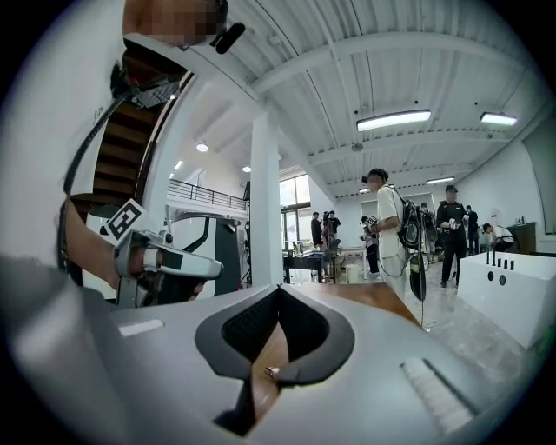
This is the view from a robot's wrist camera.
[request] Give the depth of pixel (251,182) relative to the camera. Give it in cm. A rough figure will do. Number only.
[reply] 134
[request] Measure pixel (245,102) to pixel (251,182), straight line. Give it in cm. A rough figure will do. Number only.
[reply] 100
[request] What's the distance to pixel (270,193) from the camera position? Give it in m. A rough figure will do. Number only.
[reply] 1.23
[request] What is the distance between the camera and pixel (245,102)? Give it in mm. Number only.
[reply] 1223
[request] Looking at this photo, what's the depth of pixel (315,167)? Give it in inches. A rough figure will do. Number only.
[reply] 123
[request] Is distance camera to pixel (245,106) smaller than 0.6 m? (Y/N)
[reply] N.
